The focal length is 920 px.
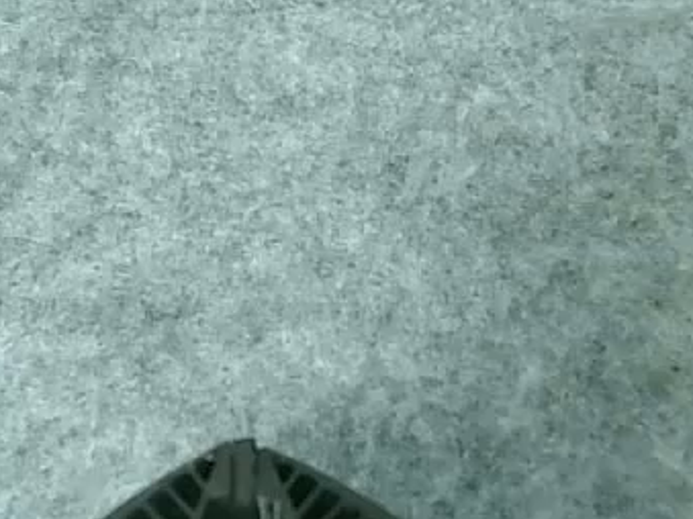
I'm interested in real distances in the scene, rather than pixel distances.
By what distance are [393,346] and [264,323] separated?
24mm

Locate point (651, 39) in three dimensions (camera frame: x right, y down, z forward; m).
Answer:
(0.063, -0.046, 0.199)

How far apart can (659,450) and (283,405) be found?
6.8cm

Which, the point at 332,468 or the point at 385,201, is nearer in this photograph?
the point at 332,468

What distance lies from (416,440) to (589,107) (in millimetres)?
78

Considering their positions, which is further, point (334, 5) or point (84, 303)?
point (334, 5)

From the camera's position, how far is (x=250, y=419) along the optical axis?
0.162 m

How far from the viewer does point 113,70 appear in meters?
0.186

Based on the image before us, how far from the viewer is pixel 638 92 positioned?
7.62 inches

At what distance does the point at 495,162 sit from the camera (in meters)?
0.185

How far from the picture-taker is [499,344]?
0.561ft

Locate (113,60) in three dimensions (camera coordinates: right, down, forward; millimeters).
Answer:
(-47, -40, 187)

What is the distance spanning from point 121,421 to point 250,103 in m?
0.068

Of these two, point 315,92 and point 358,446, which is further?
point 315,92

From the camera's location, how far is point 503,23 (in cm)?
19.8

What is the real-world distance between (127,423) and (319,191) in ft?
0.188

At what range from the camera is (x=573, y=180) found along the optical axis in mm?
185

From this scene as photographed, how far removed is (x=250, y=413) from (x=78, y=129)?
66 mm

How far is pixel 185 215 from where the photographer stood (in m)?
0.176

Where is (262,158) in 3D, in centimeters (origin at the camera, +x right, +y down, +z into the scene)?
(-1.6, -2.0, 18.1)

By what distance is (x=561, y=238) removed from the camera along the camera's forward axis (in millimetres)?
180
